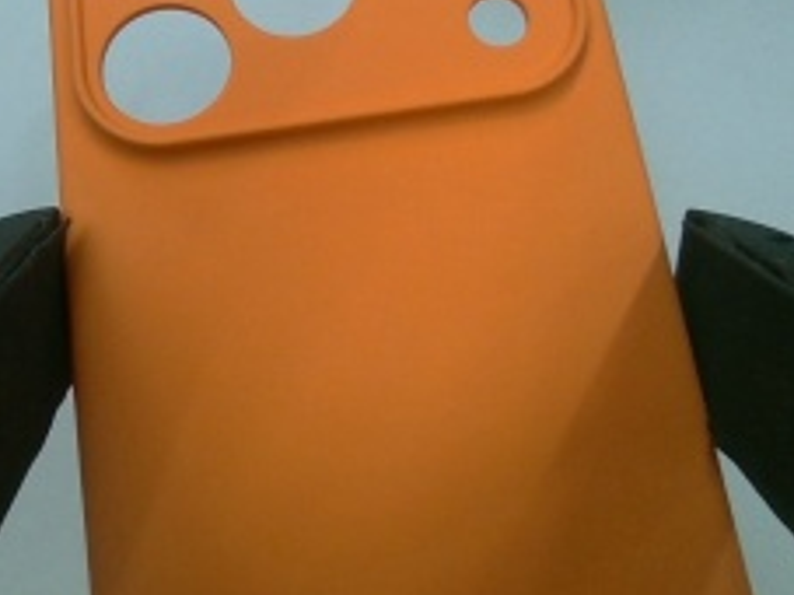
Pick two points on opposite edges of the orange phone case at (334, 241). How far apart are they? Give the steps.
Actual size ~ 6.7 cm
Edges: (71, 263), (653, 215)
Size in the image = sqrt((653 - 71)**2 + (263 - 215)**2) = 584 px
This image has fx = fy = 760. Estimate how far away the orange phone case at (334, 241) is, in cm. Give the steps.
Depth = focal length * actual size / size in the image = 760 * 6.7 / 584 = 8.7 cm
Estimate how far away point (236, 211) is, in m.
0.088
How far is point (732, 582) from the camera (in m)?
0.078
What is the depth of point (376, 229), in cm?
8.6
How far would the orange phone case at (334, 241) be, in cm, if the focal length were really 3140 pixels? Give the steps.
Depth = focal length * actual size / size in the image = 3140 * 6.7 / 584 = 36.0 cm
